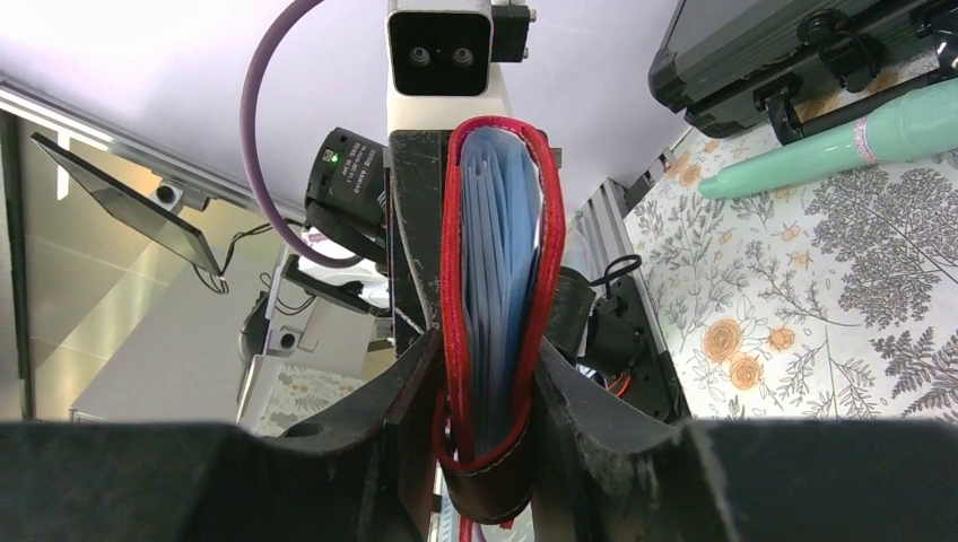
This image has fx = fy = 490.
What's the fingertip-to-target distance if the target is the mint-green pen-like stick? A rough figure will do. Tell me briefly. Around 34 cm to the mint-green pen-like stick.
